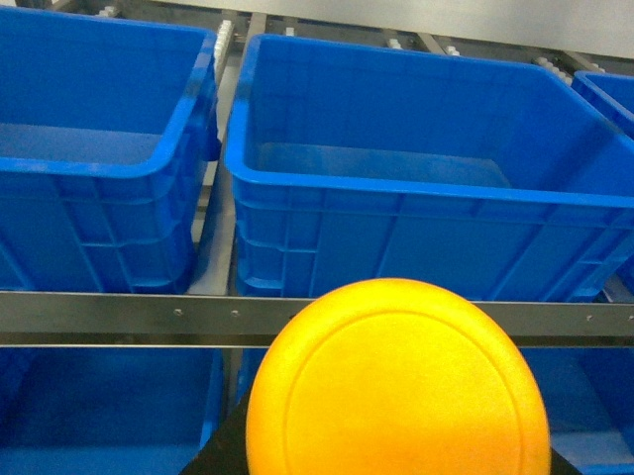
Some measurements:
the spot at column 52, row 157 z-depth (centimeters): 52.6
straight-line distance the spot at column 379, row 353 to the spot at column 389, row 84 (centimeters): 54.6
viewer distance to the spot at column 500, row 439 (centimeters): 7.2
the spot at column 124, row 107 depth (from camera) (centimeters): 55.4
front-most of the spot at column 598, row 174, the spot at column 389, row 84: spot at column 598, row 174
